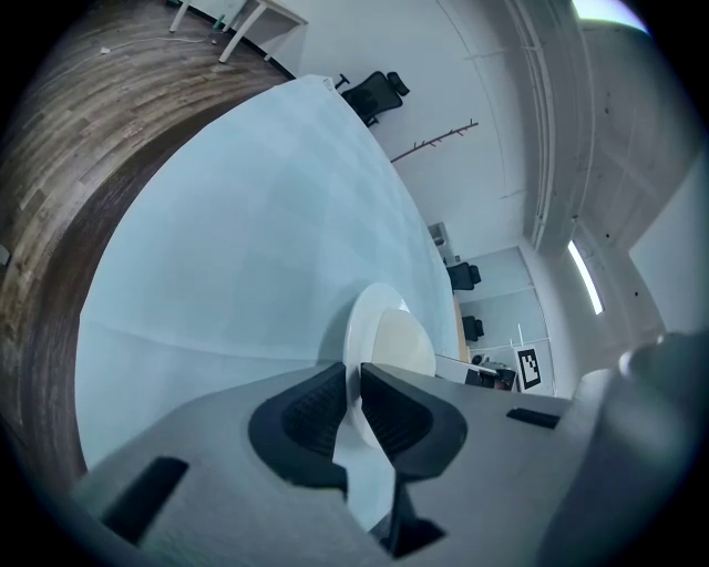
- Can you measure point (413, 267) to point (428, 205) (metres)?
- Close to 3.123 metres.
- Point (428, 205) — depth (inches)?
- Point (428, 205) sits about 111.6 inches away.
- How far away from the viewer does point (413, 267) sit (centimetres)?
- About 35.4 centimetres from the camera.
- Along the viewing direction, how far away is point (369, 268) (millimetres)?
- Around 192 millimetres.
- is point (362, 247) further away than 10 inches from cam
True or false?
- False
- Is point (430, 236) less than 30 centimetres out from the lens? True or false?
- False
